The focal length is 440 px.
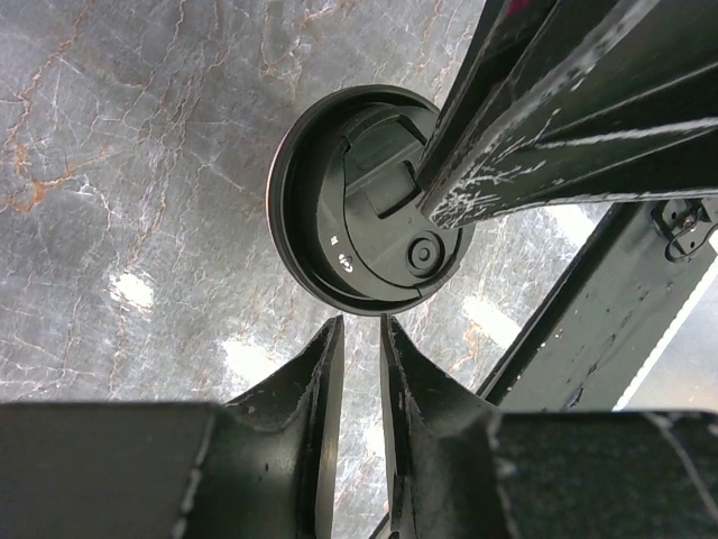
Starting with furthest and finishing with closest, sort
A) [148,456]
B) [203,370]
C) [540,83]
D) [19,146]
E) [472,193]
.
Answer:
[203,370] > [19,146] > [472,193] > [540,83] > [148,456]

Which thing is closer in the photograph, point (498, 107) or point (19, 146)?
point (498, 107)

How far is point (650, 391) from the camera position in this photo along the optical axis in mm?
412

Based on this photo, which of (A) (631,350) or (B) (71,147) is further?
(A) (631,350)

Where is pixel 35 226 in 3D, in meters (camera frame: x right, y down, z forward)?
(-0.159, -0.022, 0.209)

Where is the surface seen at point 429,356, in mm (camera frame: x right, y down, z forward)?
(45, 60, 311)

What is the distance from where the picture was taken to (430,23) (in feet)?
0.86

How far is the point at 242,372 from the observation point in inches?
10.32

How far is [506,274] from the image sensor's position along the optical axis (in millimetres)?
322

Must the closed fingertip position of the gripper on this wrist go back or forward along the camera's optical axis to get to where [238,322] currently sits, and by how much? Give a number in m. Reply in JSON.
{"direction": "forward", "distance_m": 0.106}

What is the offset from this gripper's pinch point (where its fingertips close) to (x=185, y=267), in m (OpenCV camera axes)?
(-0.096, -0.020, 0.090)

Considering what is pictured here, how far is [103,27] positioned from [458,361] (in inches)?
11.32

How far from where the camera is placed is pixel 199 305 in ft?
0.81

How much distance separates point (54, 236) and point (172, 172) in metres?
0.06

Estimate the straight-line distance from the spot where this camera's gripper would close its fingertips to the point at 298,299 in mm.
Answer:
124

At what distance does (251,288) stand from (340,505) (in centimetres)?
17.2

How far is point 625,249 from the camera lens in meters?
0.36

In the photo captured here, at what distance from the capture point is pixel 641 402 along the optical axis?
411mm

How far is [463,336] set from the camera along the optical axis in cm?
31.9

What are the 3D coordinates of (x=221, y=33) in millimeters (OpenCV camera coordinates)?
(-74, -122, 223)

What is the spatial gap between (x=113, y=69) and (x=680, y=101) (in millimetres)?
230

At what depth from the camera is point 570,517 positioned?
0.03 metres

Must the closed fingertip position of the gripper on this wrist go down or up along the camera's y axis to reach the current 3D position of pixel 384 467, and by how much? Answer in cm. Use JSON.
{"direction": "down", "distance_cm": 12.3}

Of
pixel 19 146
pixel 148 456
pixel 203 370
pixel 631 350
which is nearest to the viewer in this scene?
pixel 148 456

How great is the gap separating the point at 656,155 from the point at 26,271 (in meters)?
0.26

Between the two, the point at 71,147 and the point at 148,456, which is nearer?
the point at 148,456

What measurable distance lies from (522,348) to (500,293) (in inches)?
2.16
